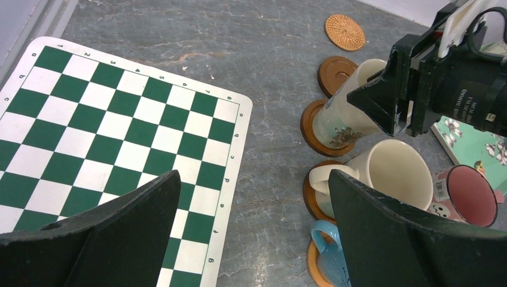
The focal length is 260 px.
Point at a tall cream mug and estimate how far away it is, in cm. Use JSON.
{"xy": [390, 167], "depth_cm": 34.1}
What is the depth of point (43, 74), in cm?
35.9
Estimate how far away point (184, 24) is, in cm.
45.7
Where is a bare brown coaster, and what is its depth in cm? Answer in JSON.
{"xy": [336, 68], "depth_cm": 51.6}
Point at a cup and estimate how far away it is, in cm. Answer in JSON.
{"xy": [463, 201], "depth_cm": 34.2}
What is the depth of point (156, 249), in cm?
11.2
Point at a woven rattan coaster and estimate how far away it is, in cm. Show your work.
Position in the image: (344, 31)
Edge pixels: (329, 17), (360, 48)
Size in the image = √((360 - 329)² + (48 - 17)²) = 44 px
True size ≈ 9.7 cm
Distance = focal length · true size / size in the image = 260 · 9.7 / 44 = 57.3 cm
